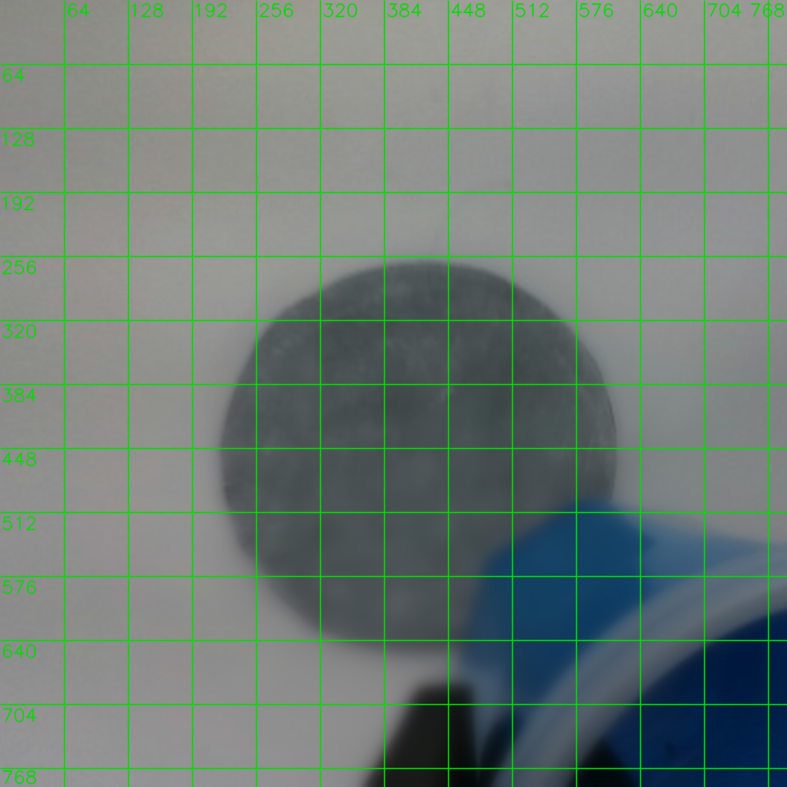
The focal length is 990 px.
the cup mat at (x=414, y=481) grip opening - 86 millimetres
